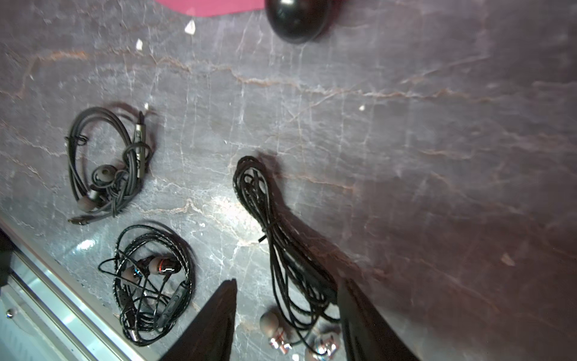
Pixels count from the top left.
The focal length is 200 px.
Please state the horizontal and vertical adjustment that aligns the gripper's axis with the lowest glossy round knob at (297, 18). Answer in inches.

0.2 in right, 4.2 in up

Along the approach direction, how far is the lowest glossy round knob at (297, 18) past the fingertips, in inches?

1.7 in

